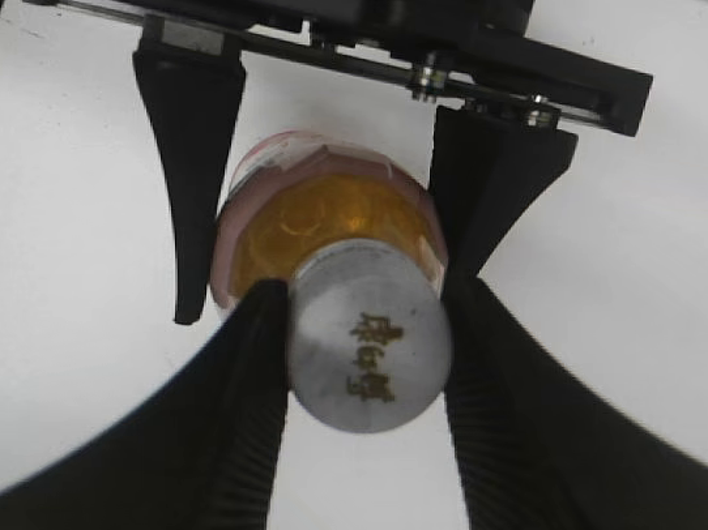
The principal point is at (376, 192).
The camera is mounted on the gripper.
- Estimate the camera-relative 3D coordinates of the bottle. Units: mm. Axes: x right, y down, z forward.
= (-12, 5, 149)
